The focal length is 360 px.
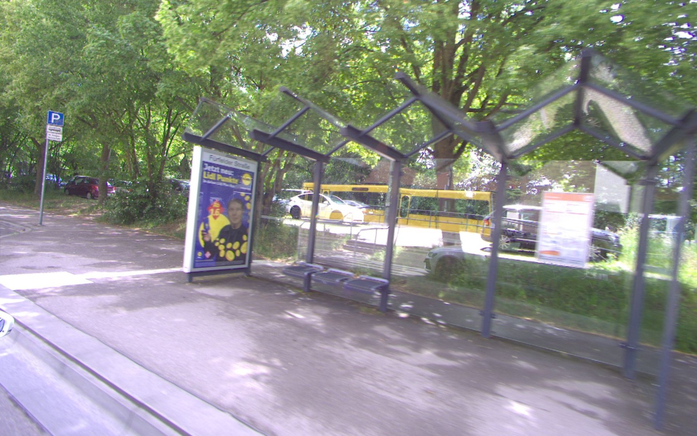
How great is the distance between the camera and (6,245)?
25.6 feet

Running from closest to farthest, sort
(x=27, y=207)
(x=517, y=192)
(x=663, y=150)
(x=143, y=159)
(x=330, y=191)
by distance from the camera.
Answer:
(x=663, y=150) → (x=143, y=159) → (x=27, y=207) → (x=517, y=192) → (x=330, y=191)

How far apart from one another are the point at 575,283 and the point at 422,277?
331 cm

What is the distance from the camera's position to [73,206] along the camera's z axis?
1939 cm

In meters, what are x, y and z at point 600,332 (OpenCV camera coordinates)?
(4.03, 1.62, 5.77)

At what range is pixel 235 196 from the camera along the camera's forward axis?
6.52 metres

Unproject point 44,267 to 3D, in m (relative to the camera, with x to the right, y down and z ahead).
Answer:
(-5.10, 0.64, 5.99)

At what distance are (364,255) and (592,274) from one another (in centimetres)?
583

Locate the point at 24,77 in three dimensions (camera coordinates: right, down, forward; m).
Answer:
(-10.25, -4.56, 11.28)

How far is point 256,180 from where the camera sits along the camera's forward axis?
6.94 m

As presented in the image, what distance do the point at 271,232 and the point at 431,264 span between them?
5843 mm

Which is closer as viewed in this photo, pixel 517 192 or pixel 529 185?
pixel 517 192

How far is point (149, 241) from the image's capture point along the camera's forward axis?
1082 cm

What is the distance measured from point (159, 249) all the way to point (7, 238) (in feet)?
11.2

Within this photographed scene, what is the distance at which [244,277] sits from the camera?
699cm

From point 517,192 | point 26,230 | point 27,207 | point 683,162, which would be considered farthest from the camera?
point 517,192

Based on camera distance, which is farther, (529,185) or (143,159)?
(529,185)

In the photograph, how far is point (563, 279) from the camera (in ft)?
26.1

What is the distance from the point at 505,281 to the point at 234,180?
6161 mm

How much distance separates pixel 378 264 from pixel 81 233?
31.1 feet

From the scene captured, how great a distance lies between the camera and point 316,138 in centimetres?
813

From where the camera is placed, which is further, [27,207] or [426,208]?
[426,208]

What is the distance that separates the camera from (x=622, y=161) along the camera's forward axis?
20.6ft
